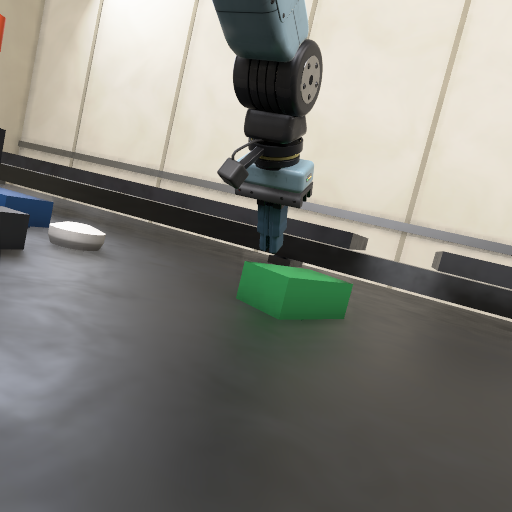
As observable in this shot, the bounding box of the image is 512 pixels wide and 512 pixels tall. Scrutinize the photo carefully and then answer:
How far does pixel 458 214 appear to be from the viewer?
175.7cm

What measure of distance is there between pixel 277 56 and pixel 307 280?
24.5 cm

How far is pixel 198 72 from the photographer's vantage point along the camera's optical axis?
223.4 cm

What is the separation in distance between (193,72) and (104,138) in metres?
0.711

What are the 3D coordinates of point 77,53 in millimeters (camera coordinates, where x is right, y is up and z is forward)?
(-1158, 1314, 2559)

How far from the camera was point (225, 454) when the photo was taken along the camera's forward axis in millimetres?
179

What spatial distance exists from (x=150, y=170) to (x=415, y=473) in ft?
7.658

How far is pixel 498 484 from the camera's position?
210 mm

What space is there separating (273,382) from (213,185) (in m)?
1.988

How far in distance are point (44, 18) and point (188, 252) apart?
273.8 centimetres

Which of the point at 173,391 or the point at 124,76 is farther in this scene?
the point at 124,76

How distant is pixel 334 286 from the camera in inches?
19.98

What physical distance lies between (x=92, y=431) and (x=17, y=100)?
10.279 feet

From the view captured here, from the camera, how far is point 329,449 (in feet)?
0.670

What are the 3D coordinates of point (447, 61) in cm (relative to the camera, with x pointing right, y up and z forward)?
(85.9, 87.3, 176.9)

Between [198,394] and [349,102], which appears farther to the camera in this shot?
[349,102]

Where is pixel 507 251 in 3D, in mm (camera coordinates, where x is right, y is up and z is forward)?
(1069, 19, 1676)

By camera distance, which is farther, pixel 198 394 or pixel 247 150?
pixel 247 150

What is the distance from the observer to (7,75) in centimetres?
256.1

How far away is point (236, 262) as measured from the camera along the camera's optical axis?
0.872 metres

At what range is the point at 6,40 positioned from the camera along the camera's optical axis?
250.1 cm

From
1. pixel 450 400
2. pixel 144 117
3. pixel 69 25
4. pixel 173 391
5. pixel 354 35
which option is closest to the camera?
pixel 173 391

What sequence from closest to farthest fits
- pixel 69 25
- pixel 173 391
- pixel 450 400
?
1. pixel 173 391
2. pixel 450 400
3. pixel 69 25
